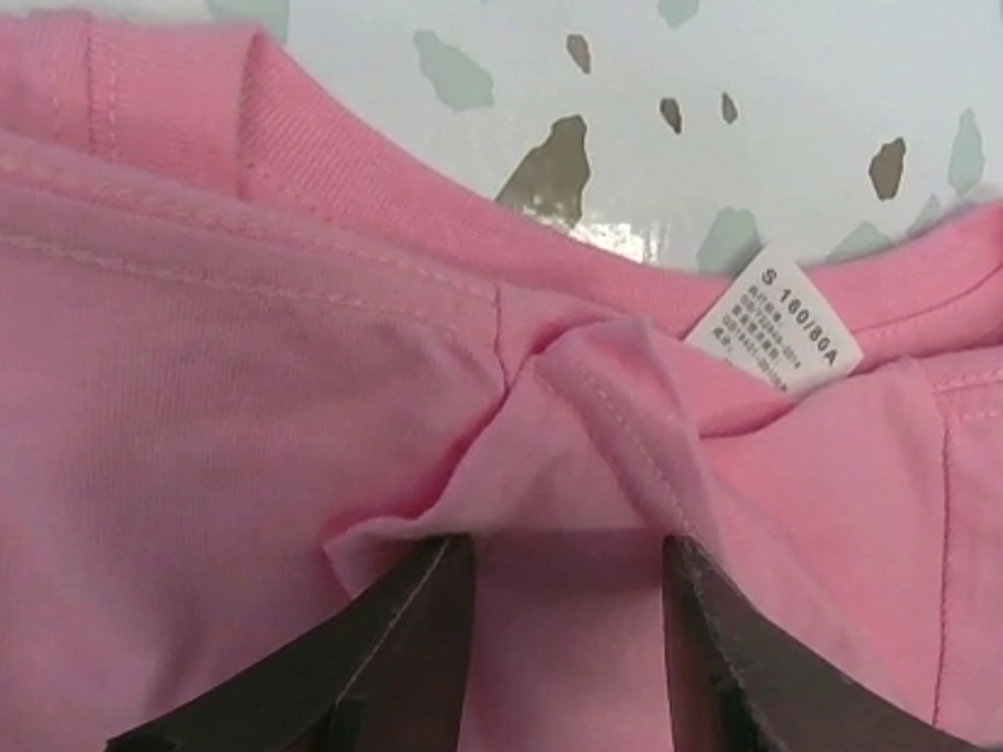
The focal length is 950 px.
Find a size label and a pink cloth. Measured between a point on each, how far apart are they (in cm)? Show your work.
Size label: pixel (772, 327), depth ≈ 17.3 cm
Pink cloth: pixel (203, 351), depth ≈ 12.2 cm
Offset in the image plane ≈ 8.2 cm
Depth offset = 17.3 - 12.2 = 5.1 cm
Total distance = sqrt(offset in the image plane^2 + depth offset^2) = sqrt(8.2^2 + 5.1^2) = 9.7 cm
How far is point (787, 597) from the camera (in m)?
0.164
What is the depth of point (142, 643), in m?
0.126
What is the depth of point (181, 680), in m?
0.129
